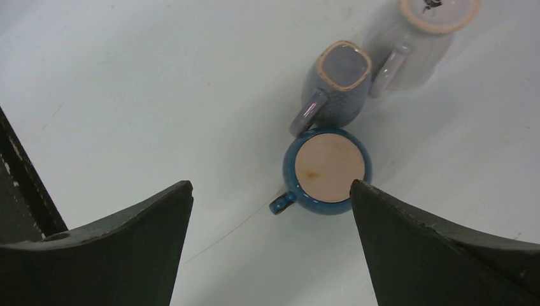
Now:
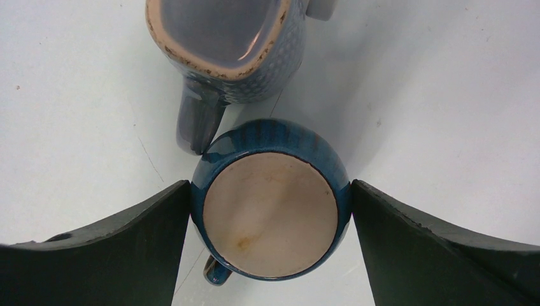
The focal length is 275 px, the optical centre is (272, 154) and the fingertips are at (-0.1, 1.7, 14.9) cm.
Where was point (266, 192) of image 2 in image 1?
[332, 153]
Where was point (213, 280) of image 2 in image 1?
[277, 206]
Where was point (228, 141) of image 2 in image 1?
[318, 127]
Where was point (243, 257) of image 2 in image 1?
[308, 184]
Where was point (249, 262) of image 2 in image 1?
[310, 188]
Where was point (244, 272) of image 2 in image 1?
[305, 192]
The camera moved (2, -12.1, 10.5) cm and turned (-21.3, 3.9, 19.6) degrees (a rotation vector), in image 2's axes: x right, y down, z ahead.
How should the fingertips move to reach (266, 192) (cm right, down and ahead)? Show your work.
Same point in image 1: (332, 153)
Lens distortion: small
Corrected for the turn = (332, 153) rotated by (21.3, -3.9, -19.6) degrees = (295, 29)
Shift in y = 29 - 192 = -163 px
Pixels from centre = 29 - 154 = -125 px
Depth = (focal length * move down - pixels from centre * move ahead) / shift = (275 * (-12.1) - (-125) * 10.5) / (-163) = (-3327.5 - (-1312.5)) / (-163) = -2015 / (-163) = 12.4 cm
Right of the camera = (x - centre x) * depth / focal length = (266 - 272) * 12.4 / 275 = -0.3 cm
Down from the camera = (y - centre y) * depth / focal length = (192 - 154) * 12.4 / 275 = 1.7 cm
Offset = (right, down, depth) - fingertips = (-0.3, 1.7, 12.4) - (-0.1, 1.7, 14.9) = (-0.2, 0.0, -2.5) cm
Would closing now pinch that exact spot? no
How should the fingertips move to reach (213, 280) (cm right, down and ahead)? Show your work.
Same point in image 1: (277, 206)
Lens distortion: small
Corrected for the turn = (277, 206) rotated by (21.3, -3.9, -19.6) degrees = (258, 103)
Shift in y = 103 - 280 = -177 px
Pixels from centre = 103 - 154 = -51 px
Depth = (focal length * move down - pixels from centre * move ahead) / shift = (275 * (-12.1) - (-51) * 10.5) / (-177) = (-3327.5 - (-535.5)) / (-177) = -2792 / (-177) = 15.8 cm
Right of the camera = (x - centre x) * depth / focal length = (213 - 272) * 15.8 / 275 = -3.4 cm
Down from the camera = (y - centre y) * depth / focal length = (280 - 154) * 15.8 / 275 = 7.2 cm
Offset = (right, down, depth) - fingertips = (-3.4, 7.2, 15.8) - (-0.1, 1.7, 14.9) = (-3.3, 5.5, 0.9) cm
Would closing now pinch that exact spot? no
